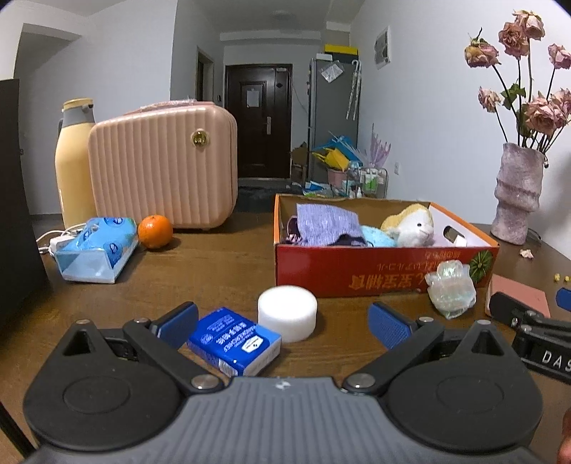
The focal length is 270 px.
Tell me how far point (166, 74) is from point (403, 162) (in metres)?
2.350

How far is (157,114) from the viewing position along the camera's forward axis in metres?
0.401

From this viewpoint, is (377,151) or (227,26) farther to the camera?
(227,26)

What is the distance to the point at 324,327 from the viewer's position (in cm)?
27.0

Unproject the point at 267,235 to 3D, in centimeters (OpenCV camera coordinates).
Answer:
(-3.1, -0.7, 50.0)

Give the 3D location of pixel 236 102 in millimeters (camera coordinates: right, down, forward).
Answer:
(-851, -2407, 4252)

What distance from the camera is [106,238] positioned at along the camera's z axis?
1.078 feet

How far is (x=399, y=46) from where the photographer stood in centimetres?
145.8

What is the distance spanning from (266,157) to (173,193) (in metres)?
4.437

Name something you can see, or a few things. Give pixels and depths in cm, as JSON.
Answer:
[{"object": "wooden table", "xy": [214, 264], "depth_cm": 39.1}]

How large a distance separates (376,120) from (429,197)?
1.194 m

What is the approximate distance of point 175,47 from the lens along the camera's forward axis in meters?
2.066

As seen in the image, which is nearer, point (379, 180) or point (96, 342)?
point (96, 342)

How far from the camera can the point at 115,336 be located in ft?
0.267

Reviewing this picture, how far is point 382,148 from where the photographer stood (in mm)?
2073

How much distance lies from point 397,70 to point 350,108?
1163 millimetres

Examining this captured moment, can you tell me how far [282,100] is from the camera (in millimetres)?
4258

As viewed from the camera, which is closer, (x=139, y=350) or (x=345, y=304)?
(x=139, y=350)
